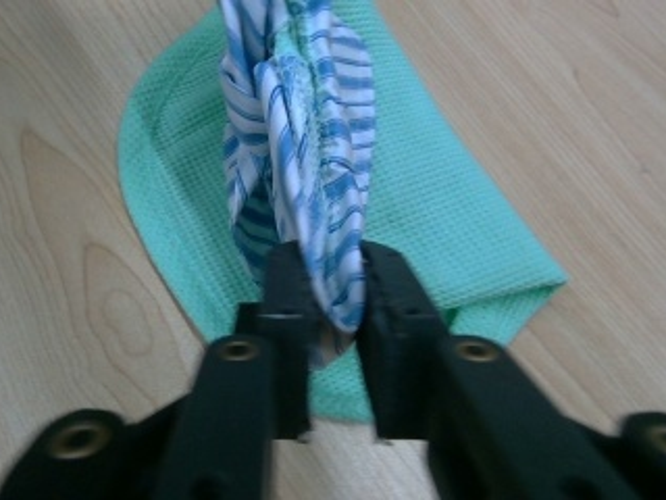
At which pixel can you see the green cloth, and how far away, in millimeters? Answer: (433,196), 169 mm
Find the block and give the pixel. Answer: No block visible
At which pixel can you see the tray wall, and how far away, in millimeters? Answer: No tray wall in this image
